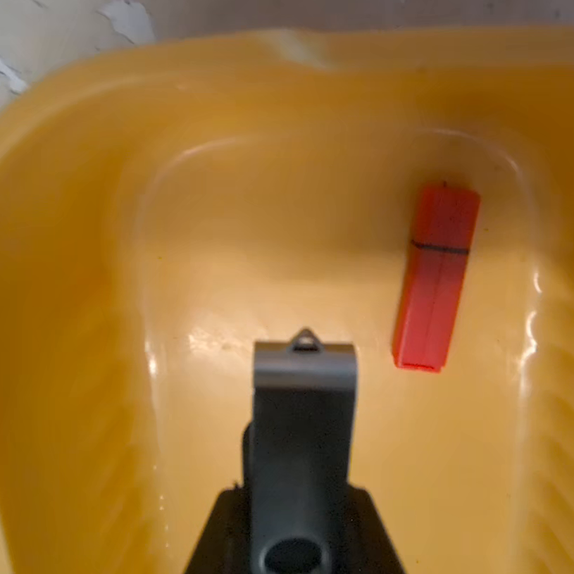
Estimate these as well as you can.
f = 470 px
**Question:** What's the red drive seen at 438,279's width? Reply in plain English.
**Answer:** My estimate is 17 mm.

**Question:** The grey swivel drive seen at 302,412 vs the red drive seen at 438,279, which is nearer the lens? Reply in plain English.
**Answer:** The grey swivel drive.

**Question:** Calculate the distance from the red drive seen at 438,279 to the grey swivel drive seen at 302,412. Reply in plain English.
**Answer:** Best guess: 86 mm.

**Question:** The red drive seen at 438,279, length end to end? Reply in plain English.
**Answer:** It's about 55 mm long.

